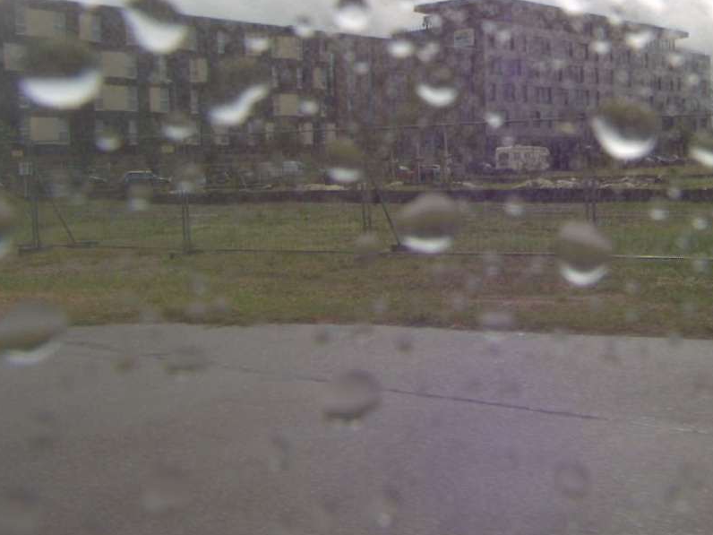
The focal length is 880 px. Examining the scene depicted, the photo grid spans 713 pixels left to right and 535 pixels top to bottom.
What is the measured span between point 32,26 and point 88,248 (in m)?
70.1

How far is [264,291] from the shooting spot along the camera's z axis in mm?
10015

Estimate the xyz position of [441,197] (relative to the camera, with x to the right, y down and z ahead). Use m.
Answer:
(3.43, -2.68, 34.94)

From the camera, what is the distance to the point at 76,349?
774 cm

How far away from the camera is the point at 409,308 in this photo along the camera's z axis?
28.2 feet

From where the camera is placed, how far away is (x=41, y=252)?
1644 centimetres

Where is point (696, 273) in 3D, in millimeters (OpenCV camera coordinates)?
(4103, 94, 10197)

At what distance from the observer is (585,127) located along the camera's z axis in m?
11.4

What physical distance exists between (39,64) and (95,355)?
79.7m

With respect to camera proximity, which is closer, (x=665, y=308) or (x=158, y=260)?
(x=665, y=308)

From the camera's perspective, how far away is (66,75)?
270 feet

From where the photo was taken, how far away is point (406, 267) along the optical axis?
11.9m

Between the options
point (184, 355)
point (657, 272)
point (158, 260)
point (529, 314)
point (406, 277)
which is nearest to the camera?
point (184, 355)

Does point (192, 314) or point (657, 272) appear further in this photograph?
point (657, 272)

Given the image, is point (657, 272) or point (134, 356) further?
point (657, 272)

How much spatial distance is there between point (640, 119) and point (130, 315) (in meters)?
6.64

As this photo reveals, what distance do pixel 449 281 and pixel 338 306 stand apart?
227 centimetres

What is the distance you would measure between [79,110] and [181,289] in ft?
255

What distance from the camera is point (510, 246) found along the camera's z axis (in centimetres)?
1366

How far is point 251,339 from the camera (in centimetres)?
779

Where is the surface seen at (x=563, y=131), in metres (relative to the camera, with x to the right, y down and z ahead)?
(2.84, -1.78, 11.67)

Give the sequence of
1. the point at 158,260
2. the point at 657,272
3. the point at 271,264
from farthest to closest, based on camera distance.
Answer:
the point at 158,260
the point at 271,264
the point at 657,272

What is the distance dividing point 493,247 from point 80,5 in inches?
3022
